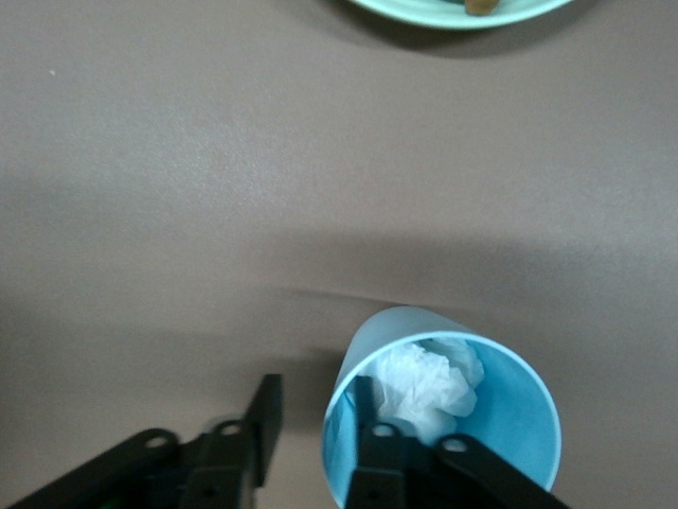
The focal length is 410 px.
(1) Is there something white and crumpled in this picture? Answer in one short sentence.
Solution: Yes, there is a crumpled white wad in view.
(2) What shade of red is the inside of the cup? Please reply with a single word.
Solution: Blue
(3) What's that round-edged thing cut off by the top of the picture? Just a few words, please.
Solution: A pale green plate
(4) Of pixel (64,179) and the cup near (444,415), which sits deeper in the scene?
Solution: pixel (64,179)
